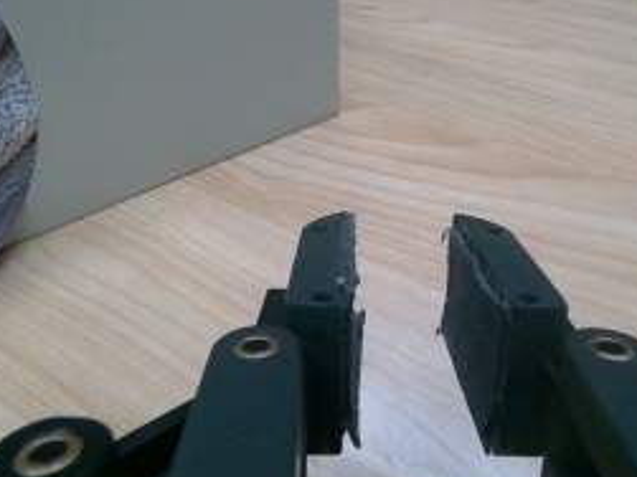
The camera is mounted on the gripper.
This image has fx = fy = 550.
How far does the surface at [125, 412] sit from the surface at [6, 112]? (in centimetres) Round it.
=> 9 cm.
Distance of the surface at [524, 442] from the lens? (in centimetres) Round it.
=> 8 cm.
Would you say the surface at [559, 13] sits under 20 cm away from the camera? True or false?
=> False.
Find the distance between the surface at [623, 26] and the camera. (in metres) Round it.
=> 0.30 m.
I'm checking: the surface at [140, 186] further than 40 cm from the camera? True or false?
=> False.
